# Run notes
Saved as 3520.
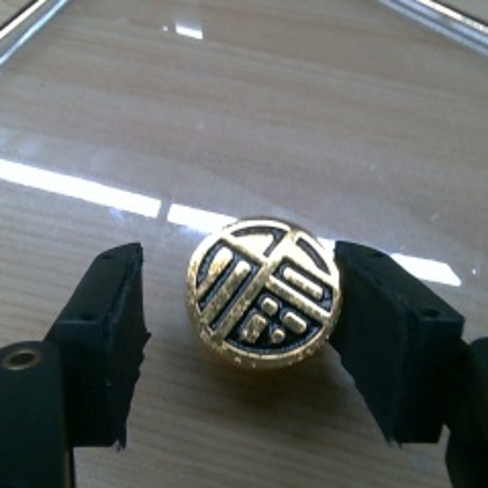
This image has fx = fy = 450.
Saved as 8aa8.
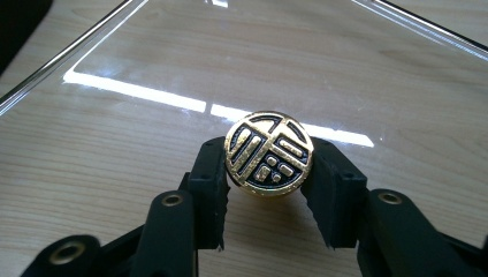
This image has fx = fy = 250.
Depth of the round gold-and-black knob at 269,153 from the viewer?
90 mm
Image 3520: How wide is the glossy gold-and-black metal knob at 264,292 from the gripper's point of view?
28 mm
